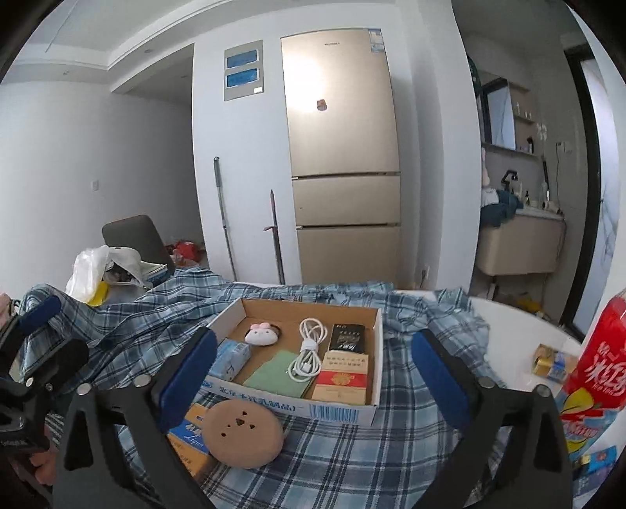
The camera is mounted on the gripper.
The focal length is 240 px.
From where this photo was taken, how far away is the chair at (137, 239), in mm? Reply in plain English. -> The distance from the camera to the chair at (137, 239) is 926 mm.
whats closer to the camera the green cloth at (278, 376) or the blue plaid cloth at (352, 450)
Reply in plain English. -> Looking at the green cloth at (278, 376) and the blue plaid cloth at (352, 450), the camera sits closer to the blue plaid cloth.
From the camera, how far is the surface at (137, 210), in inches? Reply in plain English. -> The estimated depth of the surface at (137, 210) from the camera is 92.6 in.
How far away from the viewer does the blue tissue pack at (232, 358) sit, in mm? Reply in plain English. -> The distance from the camera to the blue tissue pack at (232, 358) is 279 mm.
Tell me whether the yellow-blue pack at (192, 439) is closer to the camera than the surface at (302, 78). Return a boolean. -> True
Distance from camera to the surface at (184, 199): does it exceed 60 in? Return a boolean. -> True
